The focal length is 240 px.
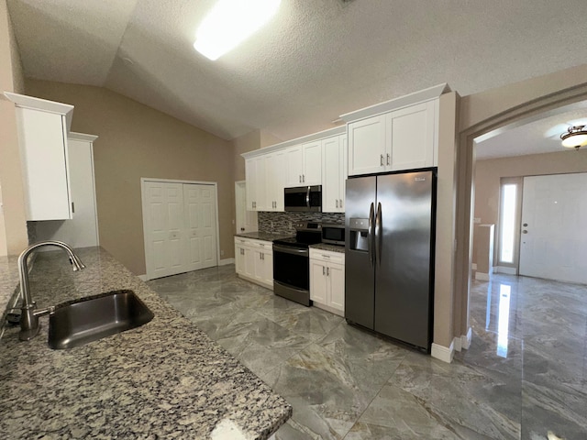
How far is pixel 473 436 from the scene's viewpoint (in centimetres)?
155

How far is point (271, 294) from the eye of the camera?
13.3ft

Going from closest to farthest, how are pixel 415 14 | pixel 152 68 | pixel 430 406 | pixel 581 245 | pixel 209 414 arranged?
1. pixel 209 414
2. pixel 430 406
3. pixel 415 14
4. pixel 152 68
5. pixel 581 245

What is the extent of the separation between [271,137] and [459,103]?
3708 millimetres

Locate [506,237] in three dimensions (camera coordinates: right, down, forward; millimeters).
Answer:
(4529, 380, 5160)

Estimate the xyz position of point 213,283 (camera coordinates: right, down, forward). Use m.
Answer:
(-1.53, 1.22, 4.64)

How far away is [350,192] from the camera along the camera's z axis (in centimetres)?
280

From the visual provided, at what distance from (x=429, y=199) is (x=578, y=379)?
1906mm

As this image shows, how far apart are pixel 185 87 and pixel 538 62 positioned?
4.43 meters

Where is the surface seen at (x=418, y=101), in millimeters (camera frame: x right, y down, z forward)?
(1185, -1124, 2299)

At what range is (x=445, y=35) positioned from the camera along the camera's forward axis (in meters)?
2.25

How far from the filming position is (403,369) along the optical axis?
7.13 ft

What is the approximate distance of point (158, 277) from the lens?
5.05 meters

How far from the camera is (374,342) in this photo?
261 centimetres

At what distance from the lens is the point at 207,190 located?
571cm

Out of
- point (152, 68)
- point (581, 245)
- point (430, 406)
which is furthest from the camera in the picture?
point (581, 245)

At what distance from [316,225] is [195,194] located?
10.1 ft

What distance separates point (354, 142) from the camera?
2811 millimetres

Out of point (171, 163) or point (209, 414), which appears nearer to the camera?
point (209, 414)

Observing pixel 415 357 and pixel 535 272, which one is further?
pixel 535 272

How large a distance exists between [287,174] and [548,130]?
3925mm

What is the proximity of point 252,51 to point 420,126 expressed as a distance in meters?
2.12

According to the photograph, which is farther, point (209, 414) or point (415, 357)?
point (415, 357)
